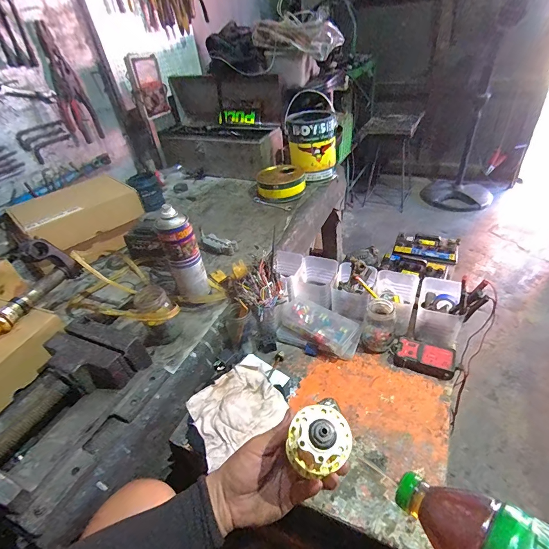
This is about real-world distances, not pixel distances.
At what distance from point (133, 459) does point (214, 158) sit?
104.1 cm

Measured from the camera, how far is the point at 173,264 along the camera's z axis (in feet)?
2.113

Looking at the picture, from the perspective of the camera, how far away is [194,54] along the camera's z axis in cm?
146.0

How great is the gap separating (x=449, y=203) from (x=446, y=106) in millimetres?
613

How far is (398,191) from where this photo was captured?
2.081m

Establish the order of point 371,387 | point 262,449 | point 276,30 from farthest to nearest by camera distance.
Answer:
1. point 276,30
2. point 371,387
3. point 262,449

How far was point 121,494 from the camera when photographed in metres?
0.432

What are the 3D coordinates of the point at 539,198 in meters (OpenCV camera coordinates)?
(1.742, -0.496, 2.055)

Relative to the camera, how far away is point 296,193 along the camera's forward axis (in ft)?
3.575

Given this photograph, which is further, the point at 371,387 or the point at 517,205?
the point at 517,205

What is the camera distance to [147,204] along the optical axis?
3.547ft

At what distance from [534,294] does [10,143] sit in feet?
6.303

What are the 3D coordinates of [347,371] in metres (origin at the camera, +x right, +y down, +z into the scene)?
(0.146, 0.192, 0.631)

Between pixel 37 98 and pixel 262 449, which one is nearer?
pixel 262 449

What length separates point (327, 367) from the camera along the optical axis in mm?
643

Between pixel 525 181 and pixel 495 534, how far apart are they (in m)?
2.565

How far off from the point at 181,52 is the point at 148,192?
0.712m

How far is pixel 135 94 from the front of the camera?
1.091m

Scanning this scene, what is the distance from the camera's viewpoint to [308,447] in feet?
1.013

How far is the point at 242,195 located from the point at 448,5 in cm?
170.9

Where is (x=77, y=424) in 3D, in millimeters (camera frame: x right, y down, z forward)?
(-292, 223, 491)

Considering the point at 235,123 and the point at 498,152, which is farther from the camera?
the point at 498,152

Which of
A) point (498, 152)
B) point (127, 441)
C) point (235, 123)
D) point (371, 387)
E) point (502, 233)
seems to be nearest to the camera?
point (127, 441)
